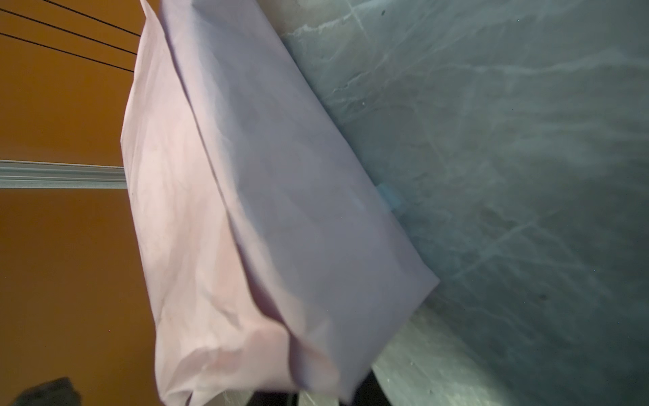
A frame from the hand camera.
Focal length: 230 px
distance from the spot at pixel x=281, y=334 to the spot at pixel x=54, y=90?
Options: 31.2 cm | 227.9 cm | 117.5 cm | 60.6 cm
60.6 cm
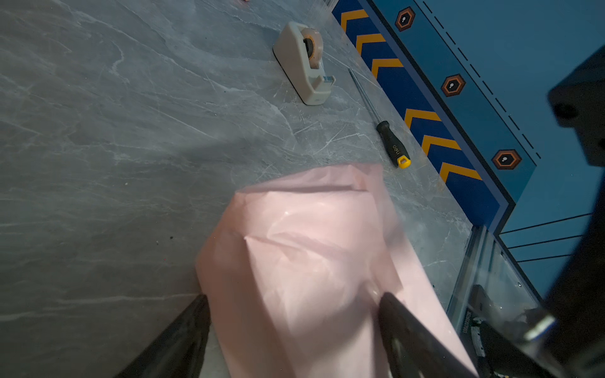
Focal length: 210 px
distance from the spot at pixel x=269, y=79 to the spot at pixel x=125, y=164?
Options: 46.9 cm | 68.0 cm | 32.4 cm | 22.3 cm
22.3 cm
